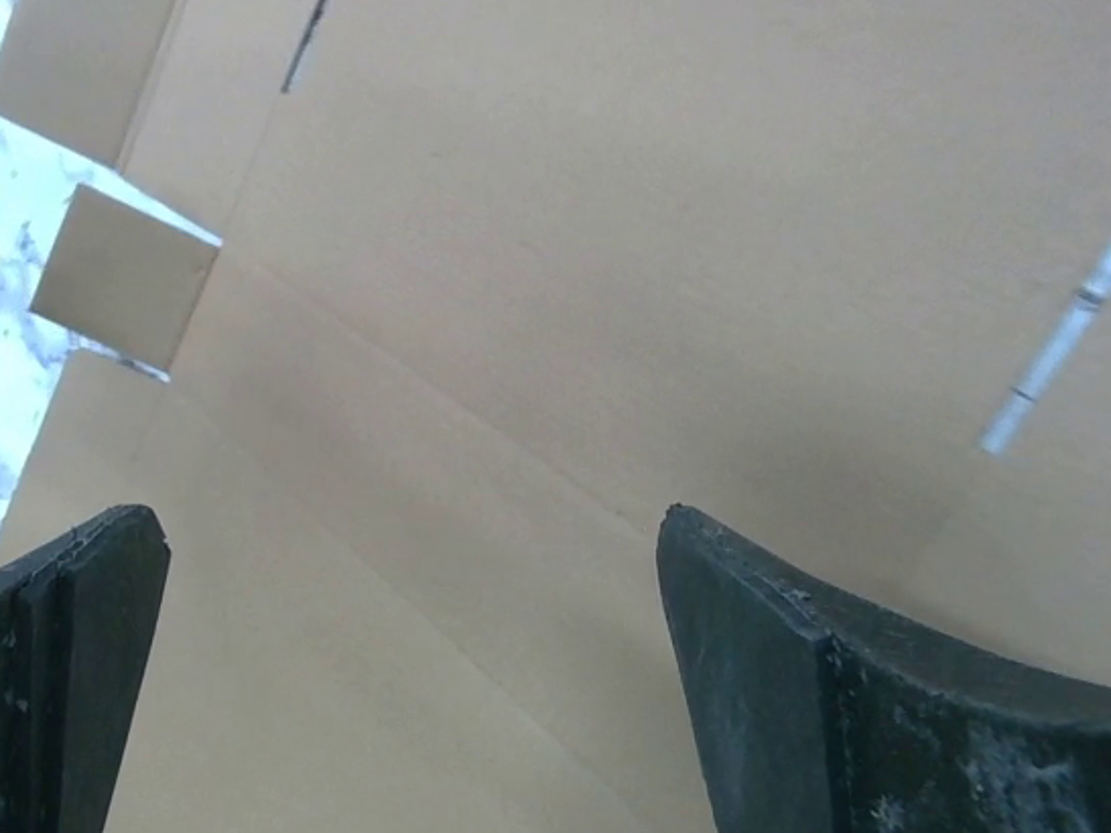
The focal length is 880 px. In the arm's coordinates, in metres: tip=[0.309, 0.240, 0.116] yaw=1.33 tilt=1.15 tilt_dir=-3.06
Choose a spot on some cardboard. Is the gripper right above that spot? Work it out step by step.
Cardboard: at (124, 271)
Spot straight below the gripper: (644, 537)
Gap right in the image ≈ -0.202 m
Gap up in the image ≈ 0.108 m
Image right, in the arm's axes = (cos(yaw), sin(yaw)) = (cos(1.33), sin(1.33)) = (0.238, 0.971)
Image up, in the arm's axes = (-sin(yaw), cos(yaw)) = (-0.971, 0.238)
Move = gap right × image right + gap up × image up = -0.202 × (0.238, 0.971) + 0.108 × (-0.971, 0.238) = (-0.153, -0.170) m
Goal = tip + move = (0.309, 0.240) + (-0.153, -0.170) = (0.156, 0.070) m
Length of the move = √((-0.153)² + (-0.170)²) = 0.229 m
Lined up (within 0.02 m)? 0.229 ≥ 0.02, so no
